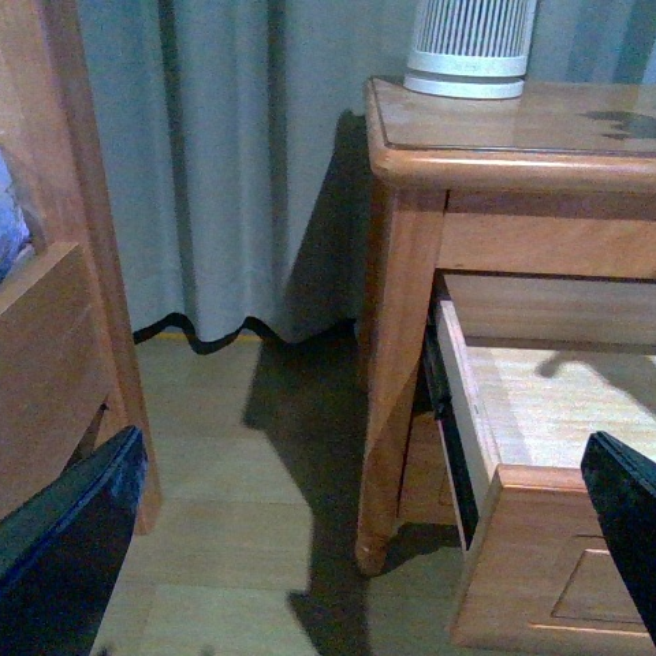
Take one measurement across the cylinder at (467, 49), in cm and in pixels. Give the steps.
Real size: about 12.1 cm
Endpoints: (410, 49), (529, 49)
Size in the image = 529 - 410 = 119 px
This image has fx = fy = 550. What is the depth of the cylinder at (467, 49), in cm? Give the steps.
Depth = focal length * real size / size in the image = 550 * 12.1 / 119 = 55.9 cm
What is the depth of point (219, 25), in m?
0.729
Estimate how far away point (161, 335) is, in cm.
107.6
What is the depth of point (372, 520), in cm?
56.9
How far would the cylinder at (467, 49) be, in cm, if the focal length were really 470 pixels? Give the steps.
Depth = focal length * real size / size in the image = 470 * 12.1 / 119 = 47.8 cm
